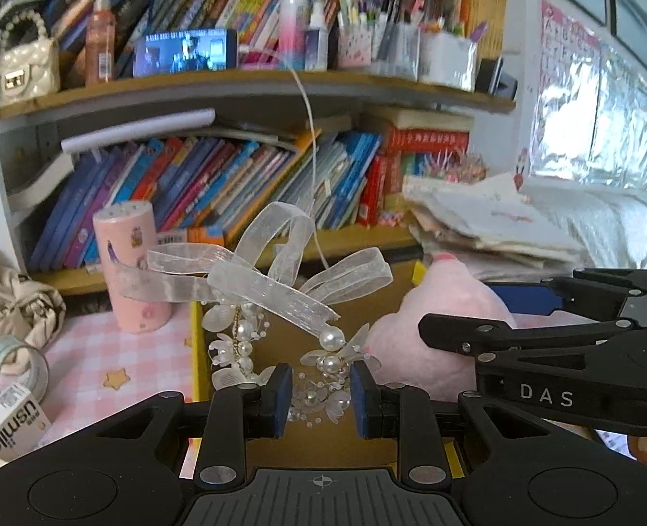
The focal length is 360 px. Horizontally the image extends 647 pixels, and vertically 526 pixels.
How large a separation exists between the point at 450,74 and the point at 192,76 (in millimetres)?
428

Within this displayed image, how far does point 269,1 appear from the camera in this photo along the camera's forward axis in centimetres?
46.3

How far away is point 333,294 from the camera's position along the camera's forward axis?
16.4cm

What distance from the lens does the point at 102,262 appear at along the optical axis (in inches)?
15.97

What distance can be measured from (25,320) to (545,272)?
32.55 inches

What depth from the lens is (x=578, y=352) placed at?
93 millimetres

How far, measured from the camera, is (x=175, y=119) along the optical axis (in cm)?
41.9

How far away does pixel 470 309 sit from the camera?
176 millimetres

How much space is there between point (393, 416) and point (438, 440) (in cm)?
2.3

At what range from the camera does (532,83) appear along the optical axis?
60.5 cm

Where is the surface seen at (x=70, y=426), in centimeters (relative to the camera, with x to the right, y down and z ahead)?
(-27.8, 17.3, 28.8)

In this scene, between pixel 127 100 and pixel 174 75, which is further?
pixel 127 100

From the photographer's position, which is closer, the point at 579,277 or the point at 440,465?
the point at 440,465

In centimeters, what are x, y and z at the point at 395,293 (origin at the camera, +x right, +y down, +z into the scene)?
(7.9, 3.3, 38.8)

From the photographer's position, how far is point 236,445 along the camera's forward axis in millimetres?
68

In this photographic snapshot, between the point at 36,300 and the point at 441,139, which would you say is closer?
the point at 36,300

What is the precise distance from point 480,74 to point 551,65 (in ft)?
2.448
